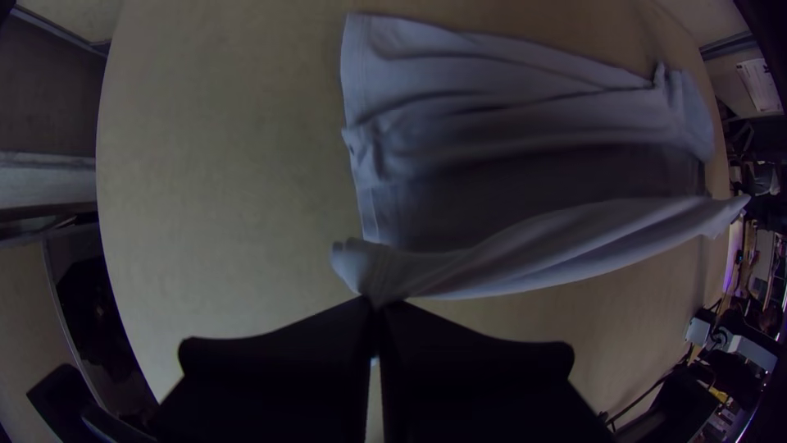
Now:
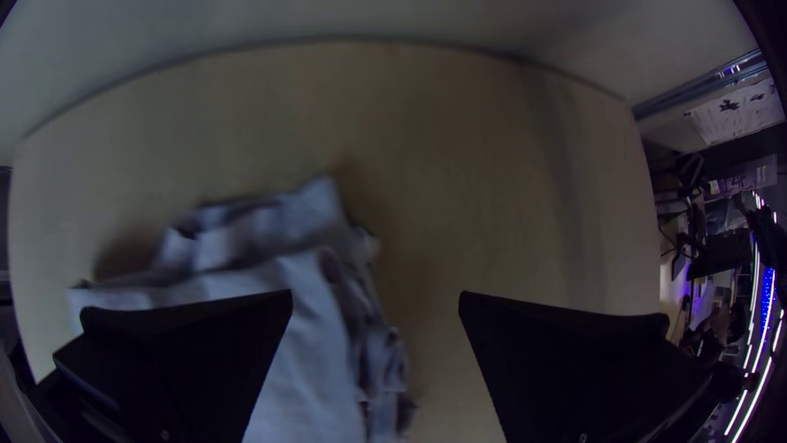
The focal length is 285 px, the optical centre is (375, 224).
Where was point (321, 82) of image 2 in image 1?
out of view
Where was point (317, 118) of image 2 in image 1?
out of view
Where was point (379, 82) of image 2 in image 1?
out of view
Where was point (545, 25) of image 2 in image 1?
out of view
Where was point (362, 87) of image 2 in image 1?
out of view
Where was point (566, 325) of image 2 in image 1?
on the gripper
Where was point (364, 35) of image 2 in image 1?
out of view
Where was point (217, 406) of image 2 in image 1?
on the gripper
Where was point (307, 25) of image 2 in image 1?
out of view
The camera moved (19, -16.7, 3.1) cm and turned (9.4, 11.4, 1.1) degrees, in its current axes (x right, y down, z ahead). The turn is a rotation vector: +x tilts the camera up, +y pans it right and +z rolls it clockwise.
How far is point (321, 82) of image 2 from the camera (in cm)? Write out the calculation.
Same point in image 1: out of view, so can't triangulate
Depth ≈ 26.0 cm
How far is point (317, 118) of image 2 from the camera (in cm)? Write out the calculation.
Same point in image 1: out of view, so can't triangulate
Depth ≈ 25.3 cm
